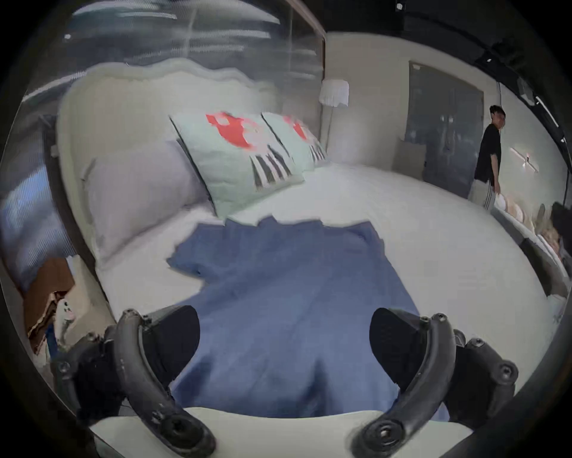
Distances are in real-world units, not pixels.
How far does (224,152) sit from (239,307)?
15.71 inches

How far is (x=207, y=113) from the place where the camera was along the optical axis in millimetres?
430

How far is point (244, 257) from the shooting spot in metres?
0.282

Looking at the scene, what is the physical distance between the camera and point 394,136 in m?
2.008

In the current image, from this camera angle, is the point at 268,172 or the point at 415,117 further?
the point at 415,117

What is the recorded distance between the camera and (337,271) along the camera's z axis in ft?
0.879

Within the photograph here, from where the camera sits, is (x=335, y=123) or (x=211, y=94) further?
(x=335, y=123)

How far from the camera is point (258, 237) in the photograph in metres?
0.331

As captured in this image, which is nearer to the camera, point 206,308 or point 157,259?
point 206,308

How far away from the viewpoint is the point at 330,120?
2.290 m

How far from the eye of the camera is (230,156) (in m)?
0.427

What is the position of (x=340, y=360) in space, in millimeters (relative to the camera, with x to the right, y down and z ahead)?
(61, 149, 148)

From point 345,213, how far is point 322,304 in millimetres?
306

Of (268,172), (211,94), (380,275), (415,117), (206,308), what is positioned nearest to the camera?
(206,308)

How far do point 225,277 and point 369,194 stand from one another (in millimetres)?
602

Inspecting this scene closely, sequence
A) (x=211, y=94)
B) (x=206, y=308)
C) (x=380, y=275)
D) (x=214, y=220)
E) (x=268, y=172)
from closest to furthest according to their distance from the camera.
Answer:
(x=206, y=308) → (x=380, y=275) → (x=214, y=220) → (x=268, y=172) → (x=211, y=94)

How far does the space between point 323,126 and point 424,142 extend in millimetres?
1680

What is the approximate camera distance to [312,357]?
15.3 centimetres

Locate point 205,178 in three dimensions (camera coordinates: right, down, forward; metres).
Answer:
(-0.213, -0.133, 0.402)

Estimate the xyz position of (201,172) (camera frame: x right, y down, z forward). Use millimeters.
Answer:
(-227, -149, 400)

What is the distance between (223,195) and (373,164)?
267.3cm

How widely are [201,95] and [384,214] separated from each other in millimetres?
983

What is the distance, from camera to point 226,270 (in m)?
0.251
